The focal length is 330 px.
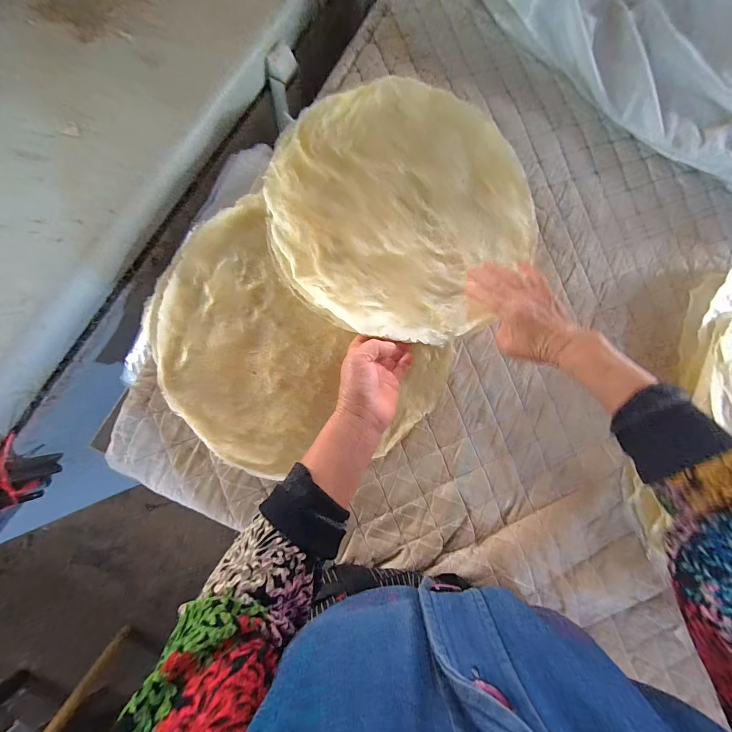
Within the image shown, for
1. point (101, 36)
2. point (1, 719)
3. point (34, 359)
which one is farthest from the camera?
point (1, 719)

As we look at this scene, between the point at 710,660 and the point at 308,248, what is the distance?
52.2cm

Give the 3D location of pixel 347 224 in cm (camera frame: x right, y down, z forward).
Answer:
(-2.5, -19.0, 44.1)

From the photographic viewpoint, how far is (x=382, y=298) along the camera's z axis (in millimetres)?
432

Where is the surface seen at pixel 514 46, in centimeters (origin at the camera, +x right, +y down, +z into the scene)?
(23.6, -50.7, 52.3)

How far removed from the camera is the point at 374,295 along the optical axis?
0.43m

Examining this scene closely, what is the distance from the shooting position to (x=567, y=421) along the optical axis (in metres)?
0.48

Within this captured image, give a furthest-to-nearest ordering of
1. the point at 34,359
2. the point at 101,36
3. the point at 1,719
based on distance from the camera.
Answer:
the point at 1,719, the point at 101,36, the point at 34,359

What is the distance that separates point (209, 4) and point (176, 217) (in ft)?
0.95

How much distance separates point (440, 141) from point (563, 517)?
54.6cm

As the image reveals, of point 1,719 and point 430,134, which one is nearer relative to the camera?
point 430,134

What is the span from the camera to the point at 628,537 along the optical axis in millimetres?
468

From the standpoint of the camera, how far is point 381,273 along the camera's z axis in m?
0.44

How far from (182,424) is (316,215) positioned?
1.031 feet

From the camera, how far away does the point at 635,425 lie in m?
0.33

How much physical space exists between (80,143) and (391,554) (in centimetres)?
64.6

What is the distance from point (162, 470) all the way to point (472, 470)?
0.40 m

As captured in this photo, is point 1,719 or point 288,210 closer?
point 288,210

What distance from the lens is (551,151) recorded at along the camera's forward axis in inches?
20.11

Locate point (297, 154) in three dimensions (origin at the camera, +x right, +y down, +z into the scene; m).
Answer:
(-0.091, -0.281, 0.437)

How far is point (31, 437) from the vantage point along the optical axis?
17.01 inches

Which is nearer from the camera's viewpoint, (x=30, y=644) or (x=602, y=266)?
(x=602, y=266)

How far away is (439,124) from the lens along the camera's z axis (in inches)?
18.31
